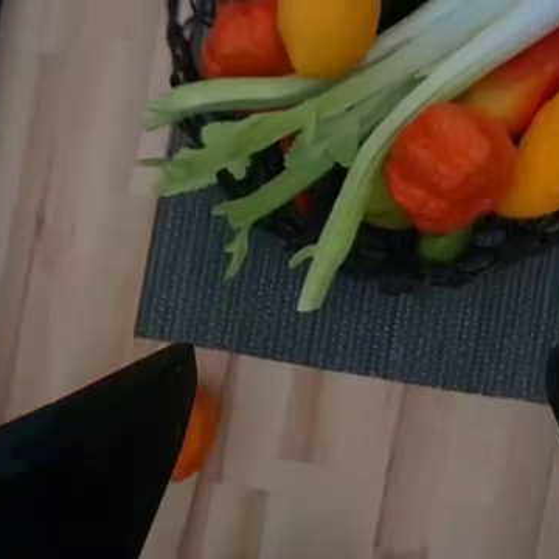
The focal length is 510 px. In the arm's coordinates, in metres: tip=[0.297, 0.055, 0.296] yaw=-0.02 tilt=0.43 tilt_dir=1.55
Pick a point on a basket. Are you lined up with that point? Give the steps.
Basket: pixel (457, 250)
Where the gripper would land: (349, 340)
Gap right in the image ~ 0.070 m
Gap up in the image ~ 0.060 m
Image right, in the arm's axes = (cos(yaw), sin(yaw)) = (cos(-0.02), sin(-0.02)) = (1.000, -0.020)
Image up, in the arm's axes = (-sin(yaw), cos(yaw)) = (0.020, 1.000)
Move = gap right * image right + gap up * image up = 0.070 * (1.000, -0.020) + 0.060 * (0.020, 1.000) = (0.071, 0.059) m
Target = tip + move = (0.297, 0.055) + (0.071, 0.059) = (0.368, 0.114) m
Length of the move = sqrt(0.071**2 + 0.059**2) = 0.092 m
Lined up (within 0.02 m)? 0.092 >= 0.02, so no
